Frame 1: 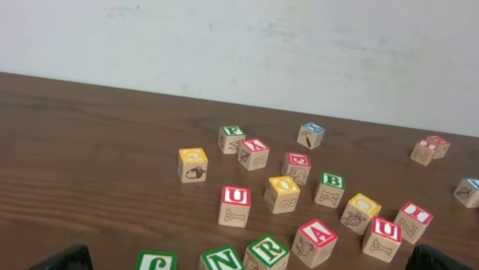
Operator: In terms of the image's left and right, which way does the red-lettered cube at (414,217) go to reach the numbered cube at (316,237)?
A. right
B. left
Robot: B
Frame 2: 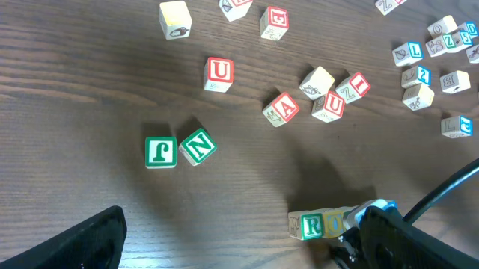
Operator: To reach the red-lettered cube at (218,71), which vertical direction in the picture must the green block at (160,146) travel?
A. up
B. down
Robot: A
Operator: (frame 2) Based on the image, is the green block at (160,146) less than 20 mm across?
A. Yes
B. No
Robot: B
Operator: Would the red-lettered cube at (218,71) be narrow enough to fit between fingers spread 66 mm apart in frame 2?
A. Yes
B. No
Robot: A
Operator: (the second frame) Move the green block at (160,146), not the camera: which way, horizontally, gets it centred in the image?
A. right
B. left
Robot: A
